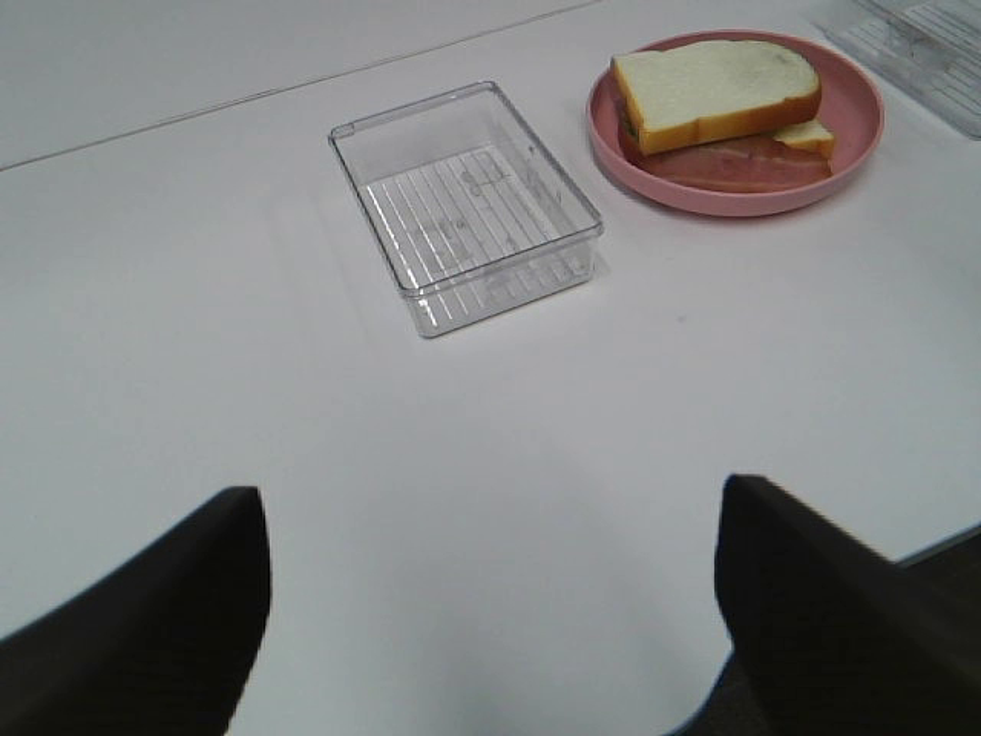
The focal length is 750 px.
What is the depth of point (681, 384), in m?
0.437
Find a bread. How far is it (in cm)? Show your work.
Location: (702, 91)
Opposite edges: (625, 106), (815, 70)
Span in the image = √((815 - 625)² + (106 - 70)²) = 193 px
Real span ≈ 13.4 cm
Distance = focal length × real span / span in the image = 750 × 13.4 / 193 = 52.1 cm
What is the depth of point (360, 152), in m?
0.571
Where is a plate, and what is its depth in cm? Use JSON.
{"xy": [849, 111], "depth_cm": 56.3}
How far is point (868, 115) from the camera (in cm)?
54.5
